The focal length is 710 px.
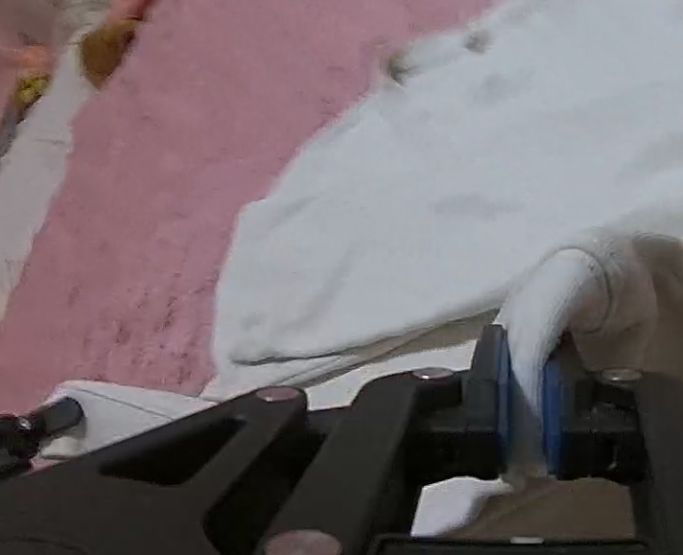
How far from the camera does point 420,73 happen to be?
452mm

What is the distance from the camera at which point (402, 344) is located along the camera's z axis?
1.200 feet

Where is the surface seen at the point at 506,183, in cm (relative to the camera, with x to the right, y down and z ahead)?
(8.3, -4.8, 35.3)

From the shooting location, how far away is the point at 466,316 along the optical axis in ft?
1.100

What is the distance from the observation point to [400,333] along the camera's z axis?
0.362m

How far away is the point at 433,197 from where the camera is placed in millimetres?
389

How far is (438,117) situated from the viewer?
16.35 inches

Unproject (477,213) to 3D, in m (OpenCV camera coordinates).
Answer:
(0.070, -0.033, 0.361)

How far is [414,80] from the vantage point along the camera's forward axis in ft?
1.483

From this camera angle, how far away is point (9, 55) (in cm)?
174.3

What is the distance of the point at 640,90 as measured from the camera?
311 mm
